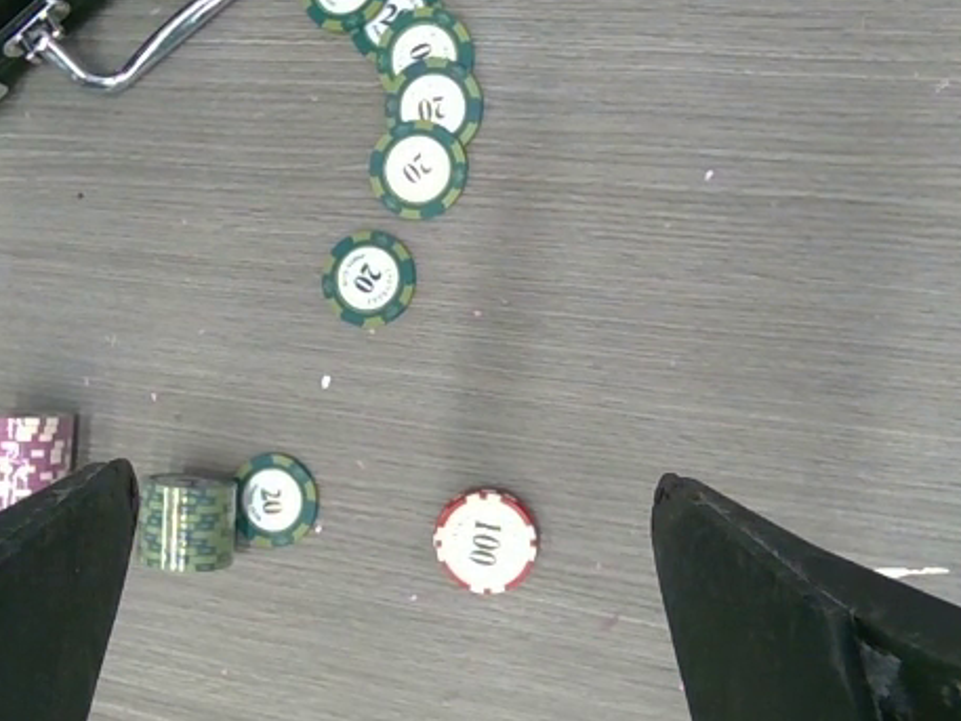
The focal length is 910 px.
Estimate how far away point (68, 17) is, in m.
0.401
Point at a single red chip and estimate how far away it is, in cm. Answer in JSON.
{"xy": [486, 541], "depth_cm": 36.1}
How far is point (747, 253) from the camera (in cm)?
34.6
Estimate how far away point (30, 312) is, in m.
0.421
